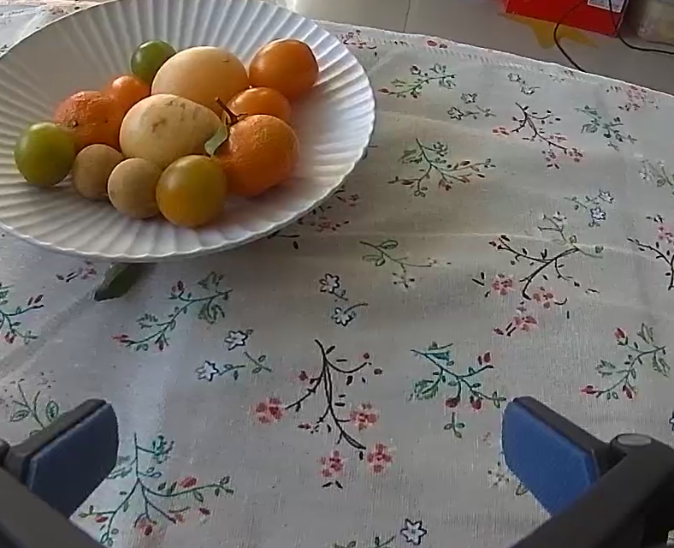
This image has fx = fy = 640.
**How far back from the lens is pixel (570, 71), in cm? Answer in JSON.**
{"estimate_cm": 41.5}

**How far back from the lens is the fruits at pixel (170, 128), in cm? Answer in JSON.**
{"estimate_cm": 26.5}

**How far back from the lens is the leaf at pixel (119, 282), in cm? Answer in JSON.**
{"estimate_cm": 27.3}

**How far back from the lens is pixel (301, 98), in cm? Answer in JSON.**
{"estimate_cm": 32.6}

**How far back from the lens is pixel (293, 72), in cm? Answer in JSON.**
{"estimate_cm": 30.9}

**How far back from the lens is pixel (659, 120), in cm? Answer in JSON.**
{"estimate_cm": 38.6}

